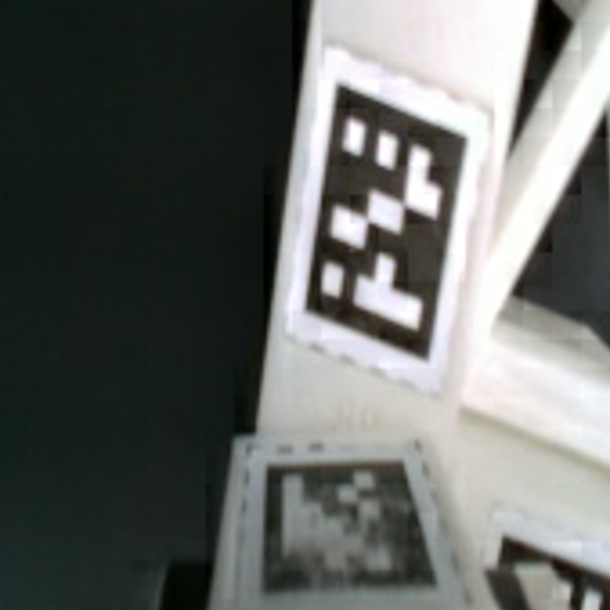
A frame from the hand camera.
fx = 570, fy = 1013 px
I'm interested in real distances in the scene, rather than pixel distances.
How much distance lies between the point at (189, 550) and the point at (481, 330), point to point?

From the point at (189, 550) to the point at (481, 330) it is 0.134 m.

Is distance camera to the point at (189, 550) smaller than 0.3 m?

Yes.

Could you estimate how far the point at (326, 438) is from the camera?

The point at (326, 438) lies at roughly 0.087 m from the camera.

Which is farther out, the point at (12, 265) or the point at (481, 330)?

Given the point at (12, 265) and the point at (481, 330), the farther one from the lens is the point at (12, 265).

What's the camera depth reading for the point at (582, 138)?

The point at (582, 138) is at a depth of 0.090 m.

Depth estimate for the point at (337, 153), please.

The range from the camera to the point at (337, 153) is 0.082 m.

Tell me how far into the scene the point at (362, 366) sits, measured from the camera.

The distance from the camera to the point at (362, 366) is 0.087 m.

